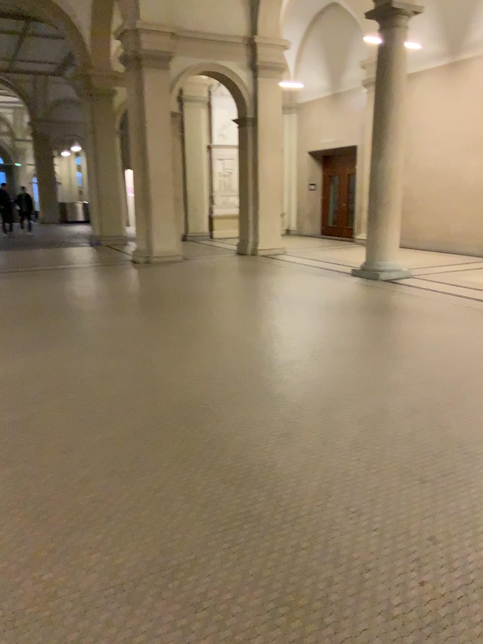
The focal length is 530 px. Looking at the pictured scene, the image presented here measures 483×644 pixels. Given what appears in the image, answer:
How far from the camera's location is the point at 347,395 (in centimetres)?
399

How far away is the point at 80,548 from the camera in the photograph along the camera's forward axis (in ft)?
7.57

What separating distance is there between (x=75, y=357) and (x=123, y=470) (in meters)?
2.27

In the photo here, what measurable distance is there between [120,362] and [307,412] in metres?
1.95

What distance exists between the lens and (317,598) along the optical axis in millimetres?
2012

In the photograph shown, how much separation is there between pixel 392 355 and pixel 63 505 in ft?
10.7

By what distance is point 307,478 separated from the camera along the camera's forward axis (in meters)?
2.86

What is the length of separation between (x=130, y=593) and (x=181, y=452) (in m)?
1.13

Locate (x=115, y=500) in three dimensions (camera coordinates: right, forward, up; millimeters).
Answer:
(-621, 2660, -925)

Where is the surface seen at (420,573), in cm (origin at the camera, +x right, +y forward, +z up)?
(72, 213, -103)

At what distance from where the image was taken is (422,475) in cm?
285

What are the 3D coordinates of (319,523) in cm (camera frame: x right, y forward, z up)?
(36, 246, -96)

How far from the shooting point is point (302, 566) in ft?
7.17

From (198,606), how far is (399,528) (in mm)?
983

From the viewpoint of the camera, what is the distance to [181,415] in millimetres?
3689

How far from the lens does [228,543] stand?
2.33m

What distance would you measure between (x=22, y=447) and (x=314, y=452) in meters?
1.76

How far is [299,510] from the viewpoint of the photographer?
8.41 ft
